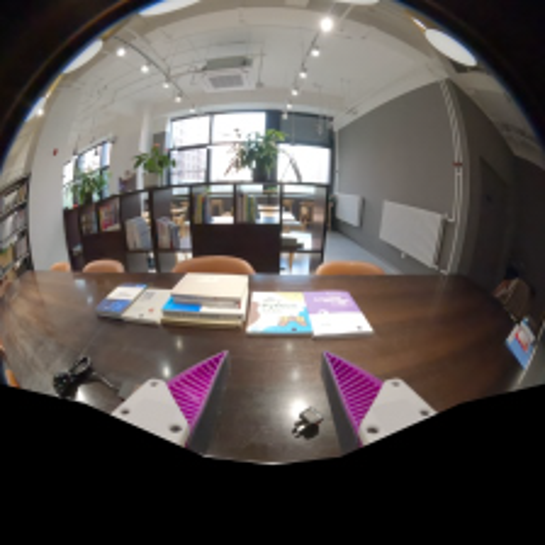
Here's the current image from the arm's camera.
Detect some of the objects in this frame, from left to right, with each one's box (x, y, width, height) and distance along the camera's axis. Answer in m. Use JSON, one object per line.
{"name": "dark wooden bookshelf", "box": [63, 182, 265, 90], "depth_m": 1.777}
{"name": "orange chair", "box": [83, 260, 41, 12], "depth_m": 1.037}
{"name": "blue and white book", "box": [95, 282, 51, 37], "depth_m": 0.642}
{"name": "thick white book", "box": [122, 290, 48, 34], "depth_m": 0.676}
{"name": "green potted plant", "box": [134, 144, 41, 43], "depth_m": 1.698}
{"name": "orange chair", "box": [173, 255, 82, 20], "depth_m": 1.075}
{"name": "thick white book", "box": [173, 272, 75, 32], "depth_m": 0.683}
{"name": "green potted plant", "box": [226, 129, 59, 53], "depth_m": 1.633}
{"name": "purple and white book", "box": [304, 292, 68, 46], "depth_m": 0.693}
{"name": "orange chair", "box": [316, 260, 68, 15], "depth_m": 1.112}
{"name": "white radiator", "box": [336, 195, 27, 31], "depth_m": 4.940}
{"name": "white radiator", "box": [380, 202, 65, 66], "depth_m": 2.576}

